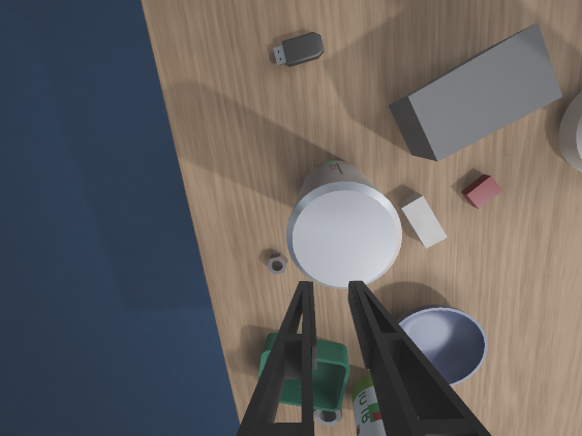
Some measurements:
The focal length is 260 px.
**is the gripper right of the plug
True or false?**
True

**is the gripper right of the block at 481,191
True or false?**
False

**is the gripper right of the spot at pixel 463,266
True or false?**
False

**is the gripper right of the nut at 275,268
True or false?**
True

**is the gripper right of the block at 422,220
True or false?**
False

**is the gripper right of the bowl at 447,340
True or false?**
False

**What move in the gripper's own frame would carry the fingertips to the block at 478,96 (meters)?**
Right: 0.11 m, then up: 0.08 m, then forward: 0.11 m

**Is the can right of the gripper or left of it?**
Right

